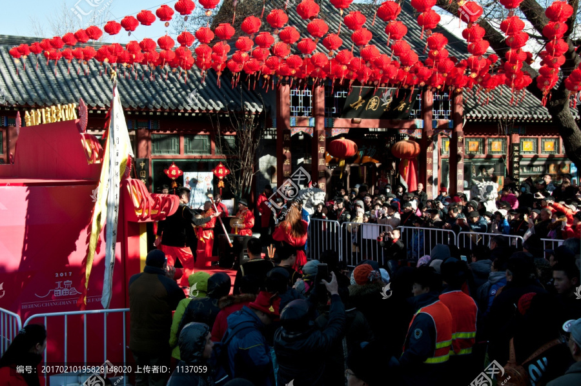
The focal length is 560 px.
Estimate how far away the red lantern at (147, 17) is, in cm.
1038.3
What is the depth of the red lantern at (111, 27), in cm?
1064.1
